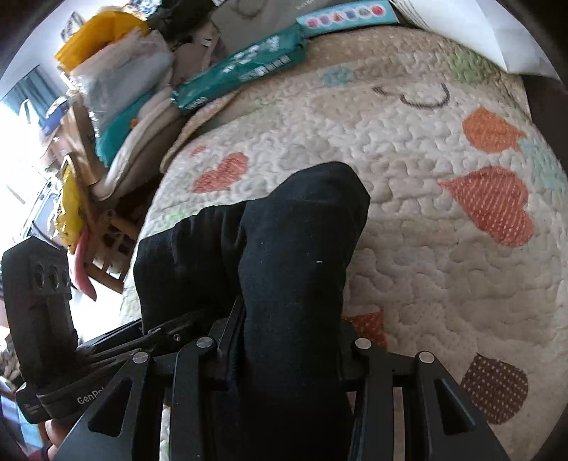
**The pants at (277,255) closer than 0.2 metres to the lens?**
yes

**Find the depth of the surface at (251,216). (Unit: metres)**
0.127

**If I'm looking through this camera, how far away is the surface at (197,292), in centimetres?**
13.9

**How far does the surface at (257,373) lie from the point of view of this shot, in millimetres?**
74

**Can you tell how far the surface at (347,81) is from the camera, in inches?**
11.1

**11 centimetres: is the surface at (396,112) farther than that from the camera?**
yes

